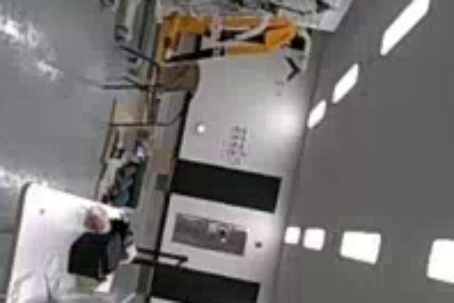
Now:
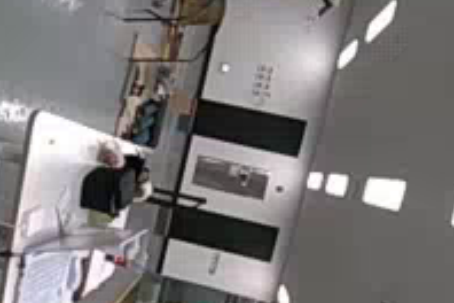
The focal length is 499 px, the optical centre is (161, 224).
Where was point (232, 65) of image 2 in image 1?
[208, 127]
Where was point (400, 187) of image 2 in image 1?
[375, 239]
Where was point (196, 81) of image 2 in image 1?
[173, 143]
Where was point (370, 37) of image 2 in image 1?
[337, 98]
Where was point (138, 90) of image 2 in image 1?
[118, 153]
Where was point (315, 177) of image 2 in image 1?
[292, 232]
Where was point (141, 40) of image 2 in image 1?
[119, 105]
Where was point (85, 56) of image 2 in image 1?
[67, 122]
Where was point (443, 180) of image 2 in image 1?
[416, 231]
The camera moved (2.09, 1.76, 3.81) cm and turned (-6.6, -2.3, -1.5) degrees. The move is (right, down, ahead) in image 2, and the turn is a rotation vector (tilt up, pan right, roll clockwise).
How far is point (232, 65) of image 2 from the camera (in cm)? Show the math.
Same point in image 1: (208, 127)
Lens distortion: small
Without the rotation = (208, 127) rotated by (6.6, 2.3, 1.5) degrees = (233, 67)
Shift in y = 67 − 65 = 2 px, too small to triangulate
Depth ≈ 876.7 cm
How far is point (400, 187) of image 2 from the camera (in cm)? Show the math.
Same point in image 1: (375, 239)
Lens distortion: small
Without the rotation = (375, 239) rotated by (6.6, 2.3, 1.5) degrees = (400, 187)
Shift in x = 400 − 400 = 0 px, too small to triangulate
Depth ≈ 455.4 cm
